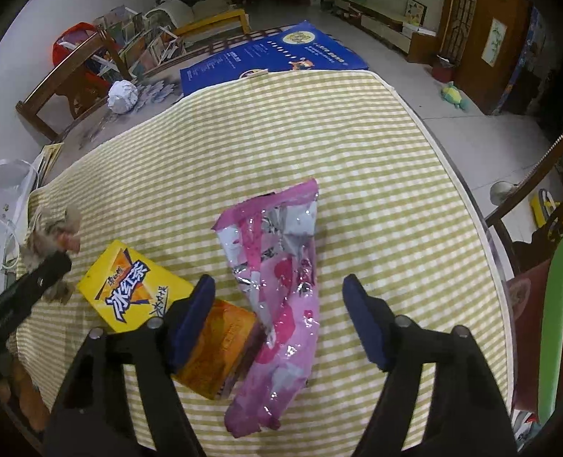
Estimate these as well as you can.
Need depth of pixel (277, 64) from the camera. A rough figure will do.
24 cm

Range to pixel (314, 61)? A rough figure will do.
24 cm

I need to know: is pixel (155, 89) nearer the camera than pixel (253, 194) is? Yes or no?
No

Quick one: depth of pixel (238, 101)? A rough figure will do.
21 cm

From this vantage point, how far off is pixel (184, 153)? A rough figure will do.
20 cm

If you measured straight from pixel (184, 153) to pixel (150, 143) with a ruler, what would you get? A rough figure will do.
7 cm

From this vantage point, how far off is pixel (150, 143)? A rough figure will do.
22 cm

